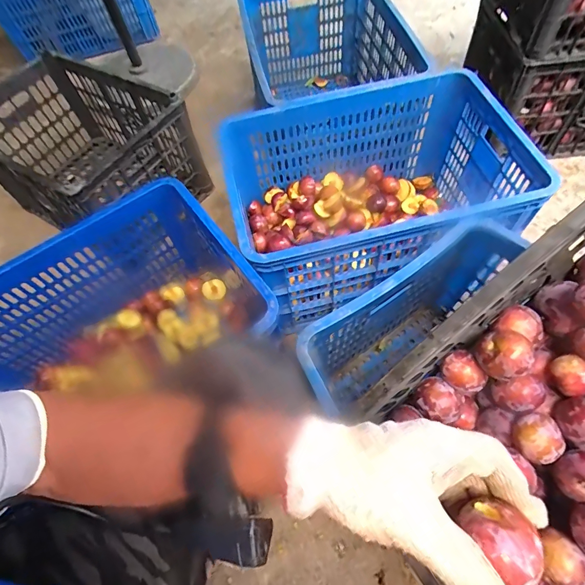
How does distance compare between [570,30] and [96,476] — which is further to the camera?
[570,30]

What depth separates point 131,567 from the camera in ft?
1.09

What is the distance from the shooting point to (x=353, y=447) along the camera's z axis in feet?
0.85

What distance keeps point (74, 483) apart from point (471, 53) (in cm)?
134.6

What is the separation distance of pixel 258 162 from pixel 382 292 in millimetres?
493

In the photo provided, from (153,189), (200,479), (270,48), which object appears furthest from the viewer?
(270,48)

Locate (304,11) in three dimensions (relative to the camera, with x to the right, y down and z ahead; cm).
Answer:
(3.7, -86.8, 117.4)

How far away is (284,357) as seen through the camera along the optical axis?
931 millimetres

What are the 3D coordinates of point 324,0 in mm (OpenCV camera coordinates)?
(98, -893, 1164)

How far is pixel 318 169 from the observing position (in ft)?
3.11

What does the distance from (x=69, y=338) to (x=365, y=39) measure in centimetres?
125.1

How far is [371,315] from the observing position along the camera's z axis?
0.61 m

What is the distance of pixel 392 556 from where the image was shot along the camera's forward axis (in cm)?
65.4

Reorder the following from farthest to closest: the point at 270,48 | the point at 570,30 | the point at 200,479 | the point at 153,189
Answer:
the point at 270,48, the point at 570,30, the point at 153,189, the point at 200,479

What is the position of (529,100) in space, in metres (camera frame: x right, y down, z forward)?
(0.587, -0.476, 0.942)

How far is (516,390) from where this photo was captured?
16.66 inches

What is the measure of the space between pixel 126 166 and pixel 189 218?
0.22 m

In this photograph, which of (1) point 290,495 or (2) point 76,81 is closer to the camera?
(1) point 290,495

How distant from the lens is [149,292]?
85.7 cm

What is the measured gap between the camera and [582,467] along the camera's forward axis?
38.1 cm

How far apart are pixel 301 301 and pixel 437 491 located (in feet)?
1.79

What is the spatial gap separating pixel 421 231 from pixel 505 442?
340mm

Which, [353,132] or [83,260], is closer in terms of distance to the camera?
[83,260]
